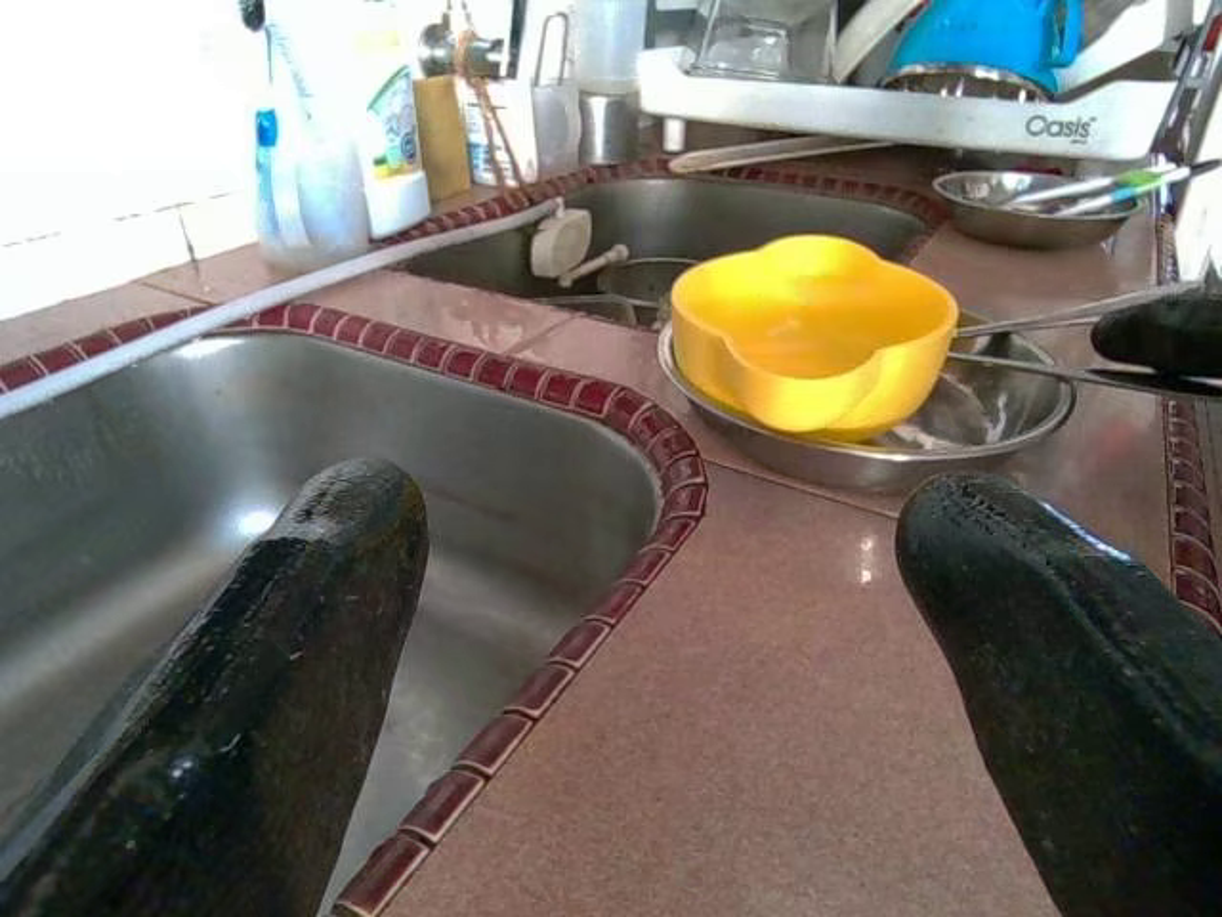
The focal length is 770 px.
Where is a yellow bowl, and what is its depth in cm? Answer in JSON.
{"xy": [808, 333], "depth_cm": 34.1}
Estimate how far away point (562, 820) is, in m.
0.177
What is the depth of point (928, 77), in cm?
64.7
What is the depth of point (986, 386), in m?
0.337
